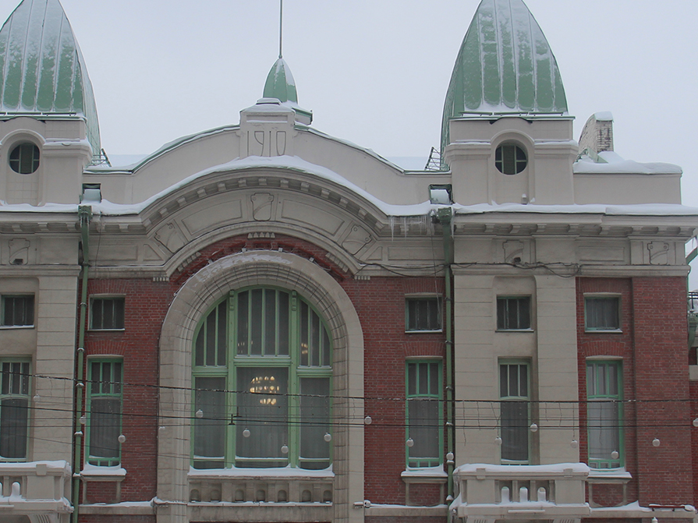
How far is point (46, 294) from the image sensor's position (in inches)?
1176

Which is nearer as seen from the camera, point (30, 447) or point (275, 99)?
point (30, 447)

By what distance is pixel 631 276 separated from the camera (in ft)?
101

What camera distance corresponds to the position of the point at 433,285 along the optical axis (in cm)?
3064

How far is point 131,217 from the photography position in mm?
29966

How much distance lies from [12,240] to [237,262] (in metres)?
5.53

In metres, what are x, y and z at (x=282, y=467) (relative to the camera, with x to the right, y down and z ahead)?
(-1.59, 4.92, 29.87)

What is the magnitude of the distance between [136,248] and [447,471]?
9.15 m

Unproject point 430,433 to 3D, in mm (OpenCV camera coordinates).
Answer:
(1922, 4105, 29989)

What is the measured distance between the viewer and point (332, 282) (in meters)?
30.2

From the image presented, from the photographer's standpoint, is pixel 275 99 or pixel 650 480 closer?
pixel 650 480

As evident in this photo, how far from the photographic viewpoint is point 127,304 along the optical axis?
30.2m

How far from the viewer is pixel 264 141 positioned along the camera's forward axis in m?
30.8

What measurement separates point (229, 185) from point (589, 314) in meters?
9.20

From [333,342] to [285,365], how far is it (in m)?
1.28

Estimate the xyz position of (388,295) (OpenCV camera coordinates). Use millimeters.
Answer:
(945, 815, 30500)

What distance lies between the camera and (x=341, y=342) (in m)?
30.2

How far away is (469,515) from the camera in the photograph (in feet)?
91.7

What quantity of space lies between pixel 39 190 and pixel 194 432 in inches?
280

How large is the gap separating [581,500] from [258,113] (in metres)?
11.9
